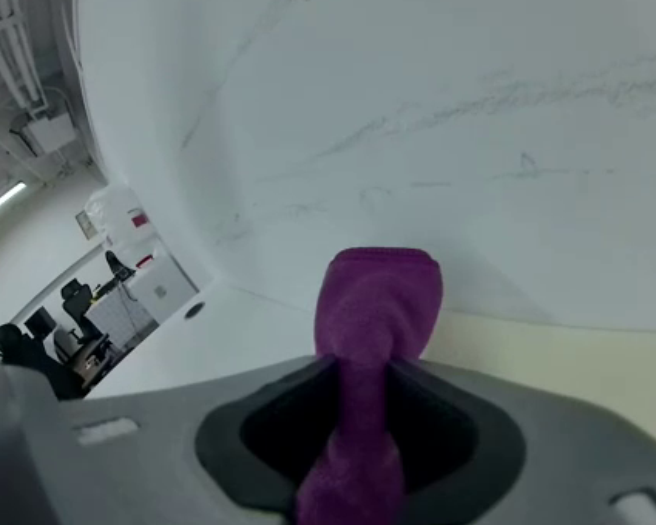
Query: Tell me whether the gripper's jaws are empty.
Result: No, they're holding something.
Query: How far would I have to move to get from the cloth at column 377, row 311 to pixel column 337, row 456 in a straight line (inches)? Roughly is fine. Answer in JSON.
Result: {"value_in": 3}
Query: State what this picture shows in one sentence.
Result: A gripper is holding a purple cloth near a white surface with grey marble-like veins, with an office-like room visible at the left.
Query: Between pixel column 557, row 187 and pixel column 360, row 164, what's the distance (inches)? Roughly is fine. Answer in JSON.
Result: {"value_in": 5}
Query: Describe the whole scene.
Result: A grey and black gripper holds a purple cloth in front of a white, marble-patterned surface with grey veins. To the left, a tilted view of a room shows black office chairs, white furniture and a ceiling with exposed pipes and a bright light.
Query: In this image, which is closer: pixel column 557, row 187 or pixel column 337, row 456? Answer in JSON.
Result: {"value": "pixel column 557, row 187"}
